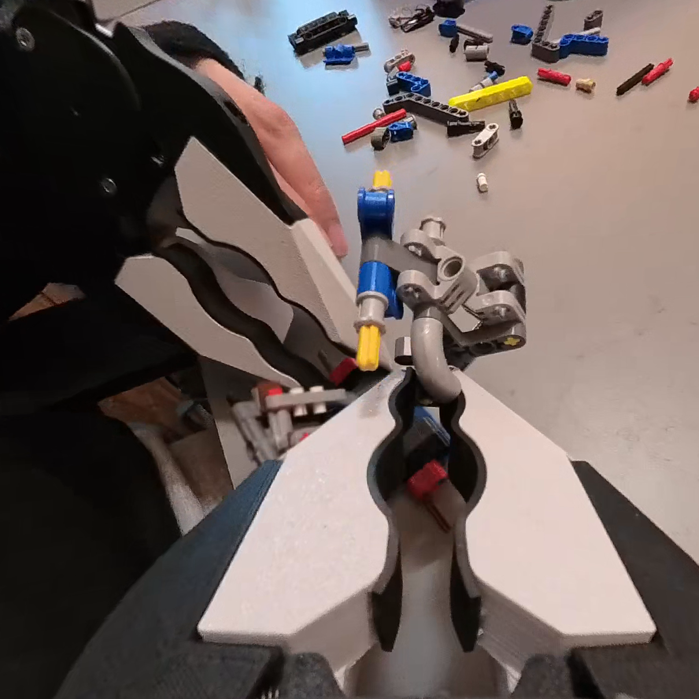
Question: Tell me the distance from the viewpoint to the grey-and-blue lego assembly located at (448, 290). Give it in inches.
Answer: 4.4 inches

Question: Between the grey-and-blue lego assembly located at (448, 290) and the grey table located at (653, 398), how far is it, in inches?
Answer: 4.6 inches

Question: What depth does the camera see point (641, 219) at, in inches?
Answer: 8.9 inches

Question: I'm trying to tell which is farther from the camera, the grey table located at (653, 398) or point (145, 532).
Answer: point (145, 532)

